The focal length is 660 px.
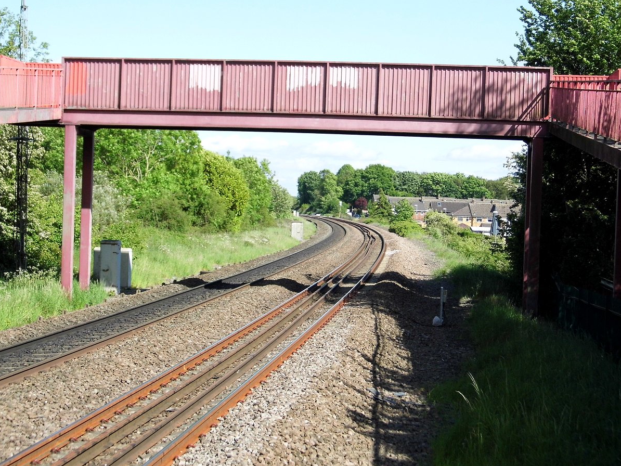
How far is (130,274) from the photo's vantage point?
20.4m

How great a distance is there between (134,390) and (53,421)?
1.27m

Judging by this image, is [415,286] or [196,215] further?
[196,215]

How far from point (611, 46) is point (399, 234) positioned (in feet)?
112

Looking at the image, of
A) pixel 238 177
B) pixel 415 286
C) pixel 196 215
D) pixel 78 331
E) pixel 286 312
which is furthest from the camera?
pixel 238 177

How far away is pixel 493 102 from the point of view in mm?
16685

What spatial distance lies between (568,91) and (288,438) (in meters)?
11.2

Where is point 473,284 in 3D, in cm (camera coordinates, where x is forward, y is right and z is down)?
(2059, 505, 161)

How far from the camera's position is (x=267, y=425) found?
25.3 feet

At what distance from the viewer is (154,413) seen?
813 cm

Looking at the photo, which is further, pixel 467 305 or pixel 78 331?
pixel 467 305

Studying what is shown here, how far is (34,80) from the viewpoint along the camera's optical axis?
52.2ft

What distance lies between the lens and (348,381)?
9987mm

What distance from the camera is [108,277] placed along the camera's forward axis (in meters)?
19.0

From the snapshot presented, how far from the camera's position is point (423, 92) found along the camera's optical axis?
55.0 ft

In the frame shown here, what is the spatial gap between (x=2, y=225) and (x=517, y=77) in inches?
642

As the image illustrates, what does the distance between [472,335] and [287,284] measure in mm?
9182

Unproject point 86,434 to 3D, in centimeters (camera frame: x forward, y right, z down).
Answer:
(728, -249, 224)

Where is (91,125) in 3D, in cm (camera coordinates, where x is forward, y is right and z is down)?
(1731, -580, -286)

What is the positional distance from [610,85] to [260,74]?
8.79 m

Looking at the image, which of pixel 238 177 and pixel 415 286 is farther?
pixel 238 177

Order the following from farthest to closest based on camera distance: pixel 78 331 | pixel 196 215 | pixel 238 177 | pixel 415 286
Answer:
pixel 238 177
pixel 196 215
pixel 415 286
pixel 78 331

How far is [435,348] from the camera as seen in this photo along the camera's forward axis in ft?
42.2
